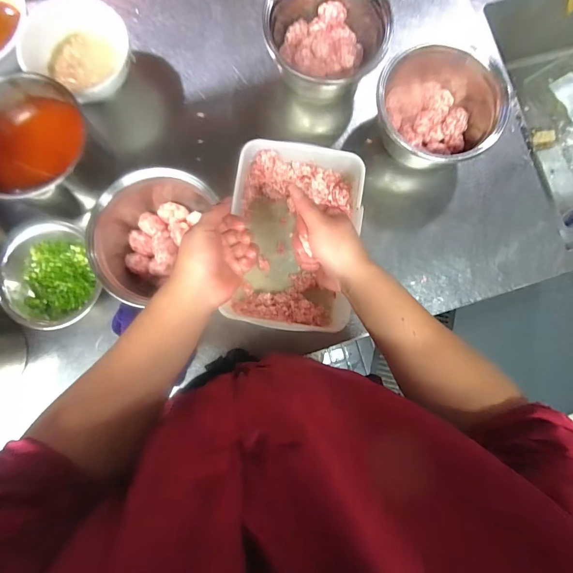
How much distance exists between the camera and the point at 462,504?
8.44 inches

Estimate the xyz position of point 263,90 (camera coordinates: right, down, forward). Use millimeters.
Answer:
(-44, -380, 673)

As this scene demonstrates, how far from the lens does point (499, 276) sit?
2.095 feet

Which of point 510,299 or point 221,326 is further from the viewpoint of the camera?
point 510,299

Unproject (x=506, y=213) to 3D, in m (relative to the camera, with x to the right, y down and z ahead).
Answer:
(0.416, -0.139, 0.656)

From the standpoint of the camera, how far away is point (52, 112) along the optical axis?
594 millimetres

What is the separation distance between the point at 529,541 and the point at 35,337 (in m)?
0.687

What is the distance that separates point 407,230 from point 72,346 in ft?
2.088

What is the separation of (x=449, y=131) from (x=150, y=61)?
0.574m

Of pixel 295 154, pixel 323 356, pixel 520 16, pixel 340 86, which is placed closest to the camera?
pixel 295 154

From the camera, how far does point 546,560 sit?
0.177 meters

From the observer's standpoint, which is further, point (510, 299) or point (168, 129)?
point (510, 299)

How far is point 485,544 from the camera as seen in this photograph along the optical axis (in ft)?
0.629

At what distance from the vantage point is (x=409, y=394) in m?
0.374

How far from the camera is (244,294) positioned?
0.610 meters

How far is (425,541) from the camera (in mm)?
195

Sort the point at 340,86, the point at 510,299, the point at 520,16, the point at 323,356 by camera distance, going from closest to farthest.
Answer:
the point at 340,86, the point at 520,16, the point at 323,356, the point at 510,299

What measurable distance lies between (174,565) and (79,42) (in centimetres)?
76.3

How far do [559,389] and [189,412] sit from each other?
1660mm

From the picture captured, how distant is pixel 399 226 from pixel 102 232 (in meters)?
0.521

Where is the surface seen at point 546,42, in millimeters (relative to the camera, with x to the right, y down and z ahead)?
(753, -706, 1005)

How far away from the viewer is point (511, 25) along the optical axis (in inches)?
35.52

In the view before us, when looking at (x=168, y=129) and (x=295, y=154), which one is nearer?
(x=295, y=154)
